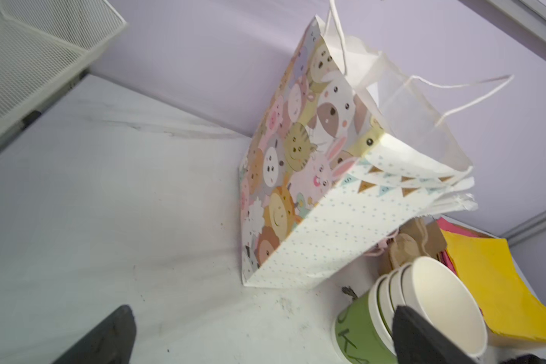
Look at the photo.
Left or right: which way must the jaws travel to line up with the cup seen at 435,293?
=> Right
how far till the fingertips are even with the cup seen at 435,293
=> 6.2 in
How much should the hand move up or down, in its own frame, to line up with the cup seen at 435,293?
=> Down 6.9 in
